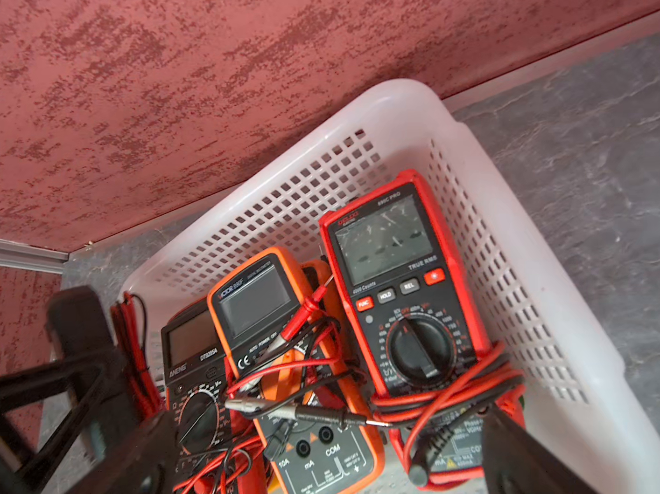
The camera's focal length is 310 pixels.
tool tip to the orange multimeter near <327, 462> (centimetres) = 14.2
tool tip to the red multimeter near <409, 305> (centimetres) = 11.3
tool tip to the white basket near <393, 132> (centimetres) = 20.1
